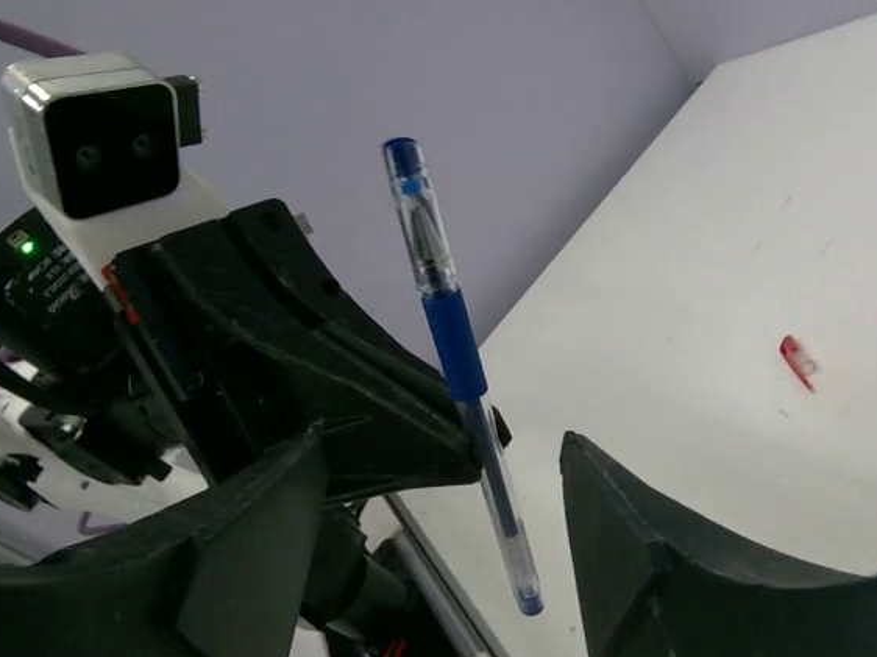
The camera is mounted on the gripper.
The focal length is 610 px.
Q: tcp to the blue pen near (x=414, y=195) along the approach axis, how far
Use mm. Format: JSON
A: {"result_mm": 35}
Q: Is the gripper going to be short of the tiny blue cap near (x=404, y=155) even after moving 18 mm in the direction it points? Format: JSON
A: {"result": true}
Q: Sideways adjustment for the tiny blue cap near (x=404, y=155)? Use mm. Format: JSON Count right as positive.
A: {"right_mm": -7}
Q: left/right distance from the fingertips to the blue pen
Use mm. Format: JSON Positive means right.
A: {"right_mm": -6}
